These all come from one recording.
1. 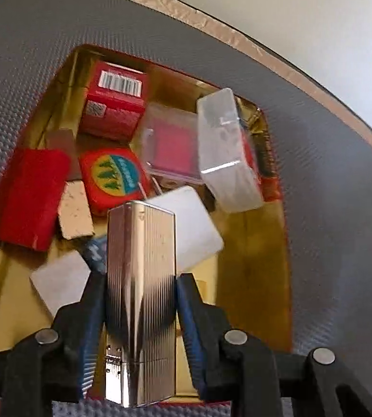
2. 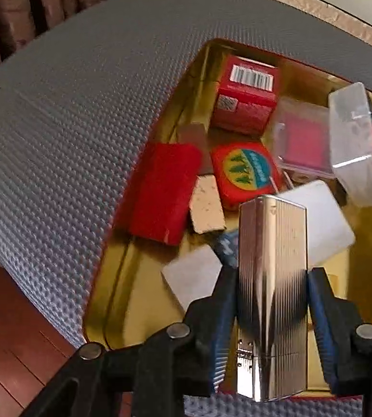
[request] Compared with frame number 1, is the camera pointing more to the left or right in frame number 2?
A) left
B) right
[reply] A) left
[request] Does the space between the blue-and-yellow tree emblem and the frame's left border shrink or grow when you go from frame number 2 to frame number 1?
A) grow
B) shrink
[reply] B) shrink
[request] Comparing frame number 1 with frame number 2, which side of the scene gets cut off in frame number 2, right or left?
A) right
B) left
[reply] A) right
